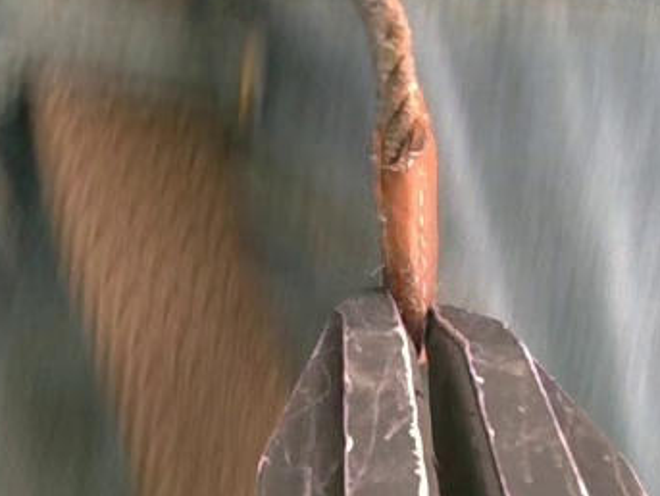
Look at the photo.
> Given the point at (x=131, y=337) and the point at (x=501, y=100), return the one closer to the camera.
The point at (x=131, y=337) is nearer.
> Given the point at (x=514, y=97) and the point at (x=58, y=445), return the one closer to the camera.
The point at (x=58, y=445) is nearer.
> Given the point at (x=568, y=297) and the point at (x=203, y=175), return the one closer to the camera.
The point at (x=203, y=175) is nearer.
> Not the pixel distance, the real one: how far is the point at (x=501, y=100) from the point at (x=58, y=327)? No need to be exact.
~9 cm
